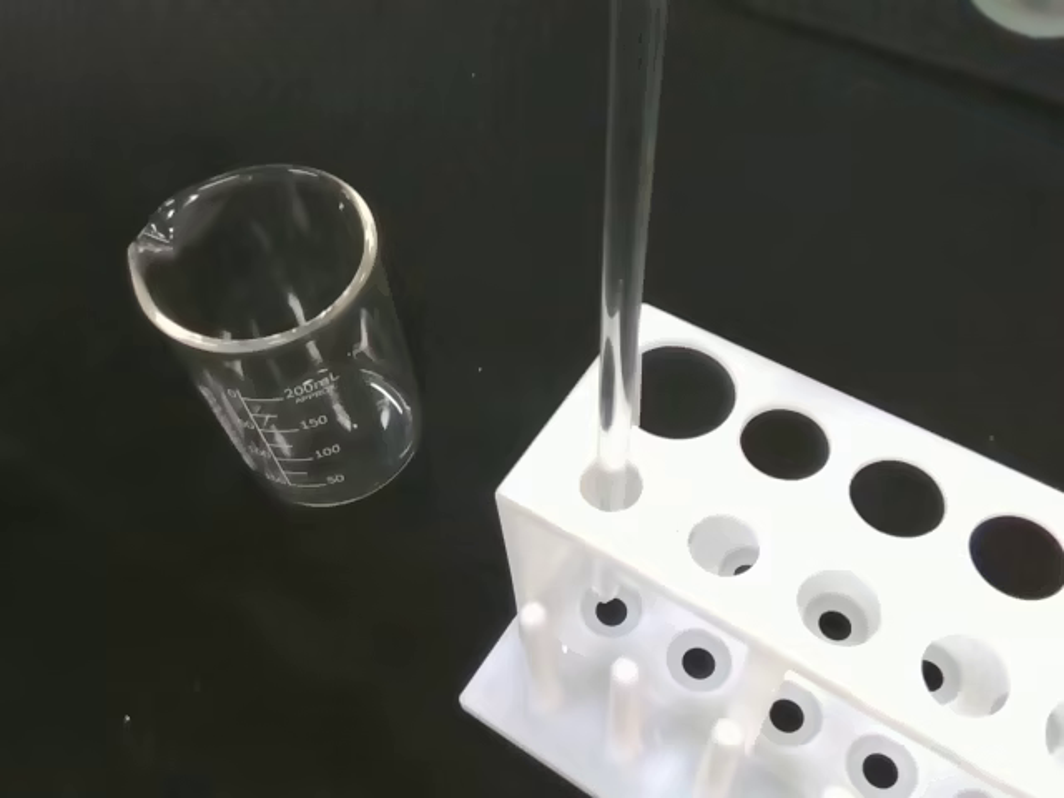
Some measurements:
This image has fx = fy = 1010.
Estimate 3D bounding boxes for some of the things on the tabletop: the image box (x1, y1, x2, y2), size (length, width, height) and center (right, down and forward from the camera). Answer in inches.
1. clear glass beaker: [128, 165, 421, 507]; [2.7, 2.6, 3.8]; [-3.0, -0.6, 12.9] in

